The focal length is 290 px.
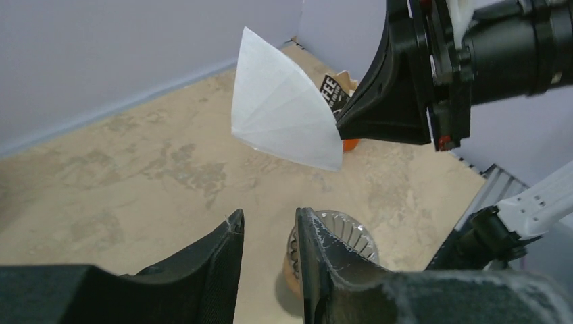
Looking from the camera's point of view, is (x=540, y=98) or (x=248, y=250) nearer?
(x=248, y=250)

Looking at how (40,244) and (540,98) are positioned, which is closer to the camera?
(40,244)

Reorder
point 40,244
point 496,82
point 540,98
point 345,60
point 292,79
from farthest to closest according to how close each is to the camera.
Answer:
point 345,60
point 540,98
point 40,244
point 292,79
point 496,82

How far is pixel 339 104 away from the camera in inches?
25.96

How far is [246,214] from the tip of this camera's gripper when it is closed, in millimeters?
433

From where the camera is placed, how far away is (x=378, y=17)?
781 millimetres

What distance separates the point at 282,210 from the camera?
586 mm

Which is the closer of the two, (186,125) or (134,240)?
(134,240)

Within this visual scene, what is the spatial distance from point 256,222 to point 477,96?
1.503ft

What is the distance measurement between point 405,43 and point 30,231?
24.72 inches

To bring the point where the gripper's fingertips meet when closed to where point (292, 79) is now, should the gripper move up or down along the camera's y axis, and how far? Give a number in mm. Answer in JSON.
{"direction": "up", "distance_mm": 91}

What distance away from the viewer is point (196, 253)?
0.09 meters

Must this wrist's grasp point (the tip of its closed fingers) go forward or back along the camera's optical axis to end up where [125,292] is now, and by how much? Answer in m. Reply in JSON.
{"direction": "back", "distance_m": 0.104}

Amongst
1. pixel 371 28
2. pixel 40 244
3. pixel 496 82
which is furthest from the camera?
pixel 371 28

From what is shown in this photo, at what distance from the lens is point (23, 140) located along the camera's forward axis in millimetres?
585

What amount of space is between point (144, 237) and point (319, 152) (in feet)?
1.31

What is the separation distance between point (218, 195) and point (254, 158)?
0.394 ft

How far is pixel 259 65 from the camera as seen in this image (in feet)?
0.75

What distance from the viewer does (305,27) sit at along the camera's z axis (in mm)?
979

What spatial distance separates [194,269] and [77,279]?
0.04 metres

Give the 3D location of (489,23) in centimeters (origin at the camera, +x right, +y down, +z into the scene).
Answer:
(10.5, -7.5, 15.2)

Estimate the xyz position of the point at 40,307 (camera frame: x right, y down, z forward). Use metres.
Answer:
(-0.027, 0.015, 0.031)

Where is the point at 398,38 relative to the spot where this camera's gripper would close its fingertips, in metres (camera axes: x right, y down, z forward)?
(0.064, -0.091, 0.003)

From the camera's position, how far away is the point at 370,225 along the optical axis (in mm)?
598

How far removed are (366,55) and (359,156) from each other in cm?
34.8

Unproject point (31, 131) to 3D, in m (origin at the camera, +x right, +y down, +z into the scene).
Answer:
(-0.532, -0.069, 0.589)

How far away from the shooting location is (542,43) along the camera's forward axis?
0.467 ft
